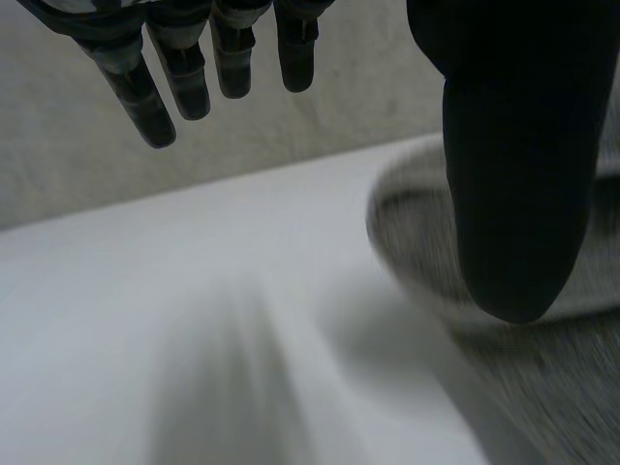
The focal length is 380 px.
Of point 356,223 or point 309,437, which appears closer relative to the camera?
point 309,437

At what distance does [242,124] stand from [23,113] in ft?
1.116

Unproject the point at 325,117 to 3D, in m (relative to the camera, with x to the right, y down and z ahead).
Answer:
(0.027, -0.229, 0.736)

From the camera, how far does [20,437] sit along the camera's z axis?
260 mm

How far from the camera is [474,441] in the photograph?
0.718 feet

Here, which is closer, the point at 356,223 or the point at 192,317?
the point at 192,317

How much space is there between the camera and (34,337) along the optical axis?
1.172ft

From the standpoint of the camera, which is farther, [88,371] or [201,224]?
[201,224]

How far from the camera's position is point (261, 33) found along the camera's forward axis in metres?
0.642

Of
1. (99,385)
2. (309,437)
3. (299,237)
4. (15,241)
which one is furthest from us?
(15,241)

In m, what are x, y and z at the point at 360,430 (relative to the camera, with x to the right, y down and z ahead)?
(0.030, 0.118, 0.230)

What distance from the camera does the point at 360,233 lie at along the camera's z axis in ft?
1.489

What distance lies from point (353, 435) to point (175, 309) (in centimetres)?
21.3

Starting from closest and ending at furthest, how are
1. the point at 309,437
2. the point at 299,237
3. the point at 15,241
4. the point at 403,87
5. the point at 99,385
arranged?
the point at 309,437 → the point at 99,385 → the point at 299,237 → the point at 15,241 → the point at 403,87

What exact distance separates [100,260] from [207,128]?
309 mm

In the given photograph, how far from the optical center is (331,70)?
27.68 inches

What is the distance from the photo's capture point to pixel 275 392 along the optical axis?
26.2 cm

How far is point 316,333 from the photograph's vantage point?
0.311m

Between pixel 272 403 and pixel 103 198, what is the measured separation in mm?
570

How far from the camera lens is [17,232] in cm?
62.4

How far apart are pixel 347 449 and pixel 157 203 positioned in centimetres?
54.6

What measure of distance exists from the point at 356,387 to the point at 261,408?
0.214 feet

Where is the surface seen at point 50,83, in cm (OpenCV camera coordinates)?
(-40.2, -23.5, 58.2)
